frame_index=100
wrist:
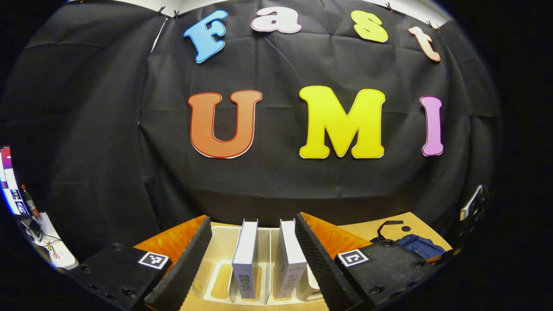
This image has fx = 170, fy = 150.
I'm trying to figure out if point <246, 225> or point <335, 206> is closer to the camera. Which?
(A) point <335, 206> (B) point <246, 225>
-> (B)
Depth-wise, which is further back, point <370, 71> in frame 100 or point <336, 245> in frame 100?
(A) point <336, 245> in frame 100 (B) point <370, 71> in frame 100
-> (B)
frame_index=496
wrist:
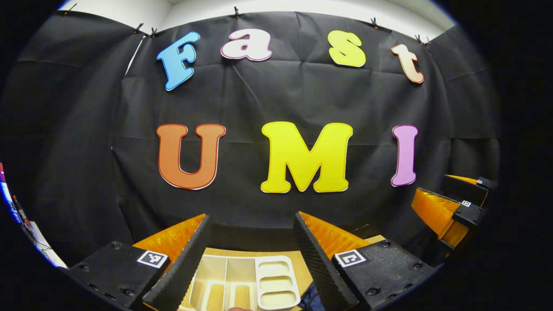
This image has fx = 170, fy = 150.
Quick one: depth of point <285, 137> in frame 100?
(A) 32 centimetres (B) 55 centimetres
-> (B)
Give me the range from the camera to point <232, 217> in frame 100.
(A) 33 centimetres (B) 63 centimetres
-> (B)
